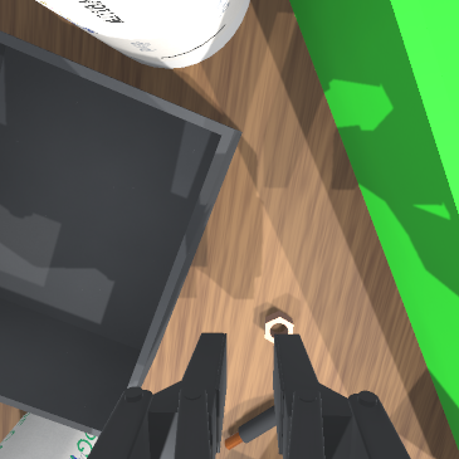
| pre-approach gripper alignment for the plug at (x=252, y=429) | 0.1 centimeters right, 6.2 centimeters down |
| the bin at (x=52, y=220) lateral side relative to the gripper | Left |
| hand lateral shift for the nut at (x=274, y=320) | 1.1 centimeters right |
